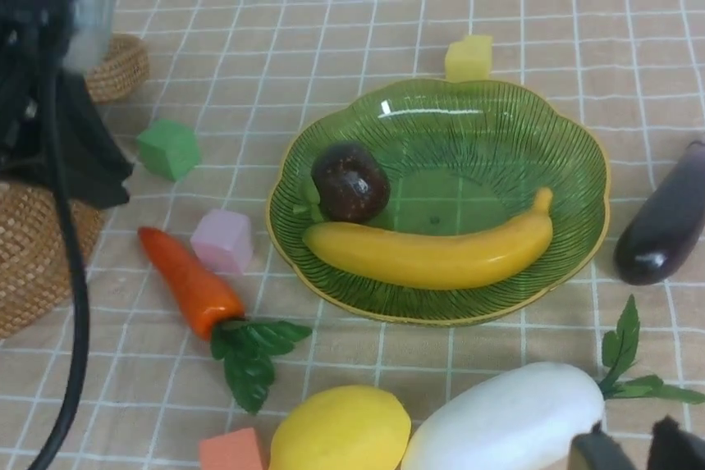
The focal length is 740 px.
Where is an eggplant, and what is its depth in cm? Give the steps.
Location: (661, 235)
Endpoints: (651, 195), (701, 232)
Size in the image = √((701 − 651)² + (232 − 195)²) = 62 px
Real size ≈ 4.4 cm
Depth = focal length × real size ÷ size in the image = 740 × 4.4 ÷ 62 = 52.5 cm
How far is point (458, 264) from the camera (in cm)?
51.0
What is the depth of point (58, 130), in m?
0.34
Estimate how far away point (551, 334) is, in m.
0.51
